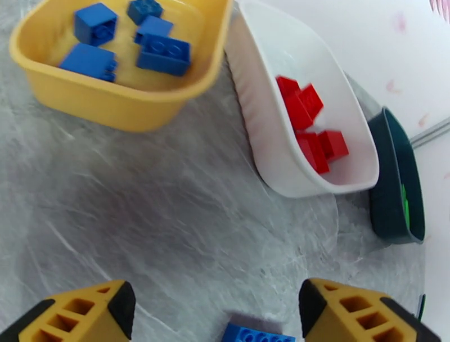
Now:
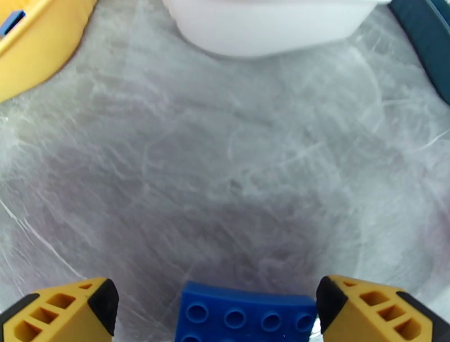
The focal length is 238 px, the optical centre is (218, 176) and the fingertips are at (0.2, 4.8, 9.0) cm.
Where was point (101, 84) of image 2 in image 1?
[190, 170]
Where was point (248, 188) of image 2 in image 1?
[268, 274]
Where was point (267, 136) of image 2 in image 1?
[281, 247]
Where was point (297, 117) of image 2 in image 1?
[296, 238]
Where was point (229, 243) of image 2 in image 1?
[253, 303]
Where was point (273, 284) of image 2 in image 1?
[268, 327]
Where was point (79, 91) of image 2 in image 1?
[169, 165]
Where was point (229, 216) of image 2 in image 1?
[256, 288]
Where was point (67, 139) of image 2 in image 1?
[155, 204]
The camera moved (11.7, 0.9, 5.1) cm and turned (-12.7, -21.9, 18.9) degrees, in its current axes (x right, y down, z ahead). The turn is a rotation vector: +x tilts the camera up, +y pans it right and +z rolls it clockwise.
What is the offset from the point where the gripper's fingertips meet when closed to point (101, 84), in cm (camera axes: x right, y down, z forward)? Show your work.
Same point in image 1: (190, 170)
Lens distortion: too large to triangulate
Depth ≈ 12.9 cm
Right of the camera ≈ -7.5 cm
Down from the camera ≈ -5.9 cm
Offset = (right, down, depth) - fingertips = (-7.5, -5.9, 12.9) - (0.2, 4.8, 9.0) = (-7.7, -10.7, 3.9) cm
Between the fingers? no
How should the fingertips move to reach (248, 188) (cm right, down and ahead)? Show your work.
Same point in image 1: (268, 274)
Lens distortion: too large to triangulate
Depth ≈ 11.8 cm
Right of the camera = (x - centre x) · depth / focal length = (248 - 218) · 11.8 / 238 = 1.5 cm
Down from the camera = (y - centre y) · depth / focal length = (188 - 176) · 11.8 / 238 = 0.6 cm
Offset = (right, down, depth) - fingertips = (1.5, 0.6, 11.8) - (0.2, 4.8, 9.0) = (1.3, -4.2, 2.8) cm
Between the fingers? no
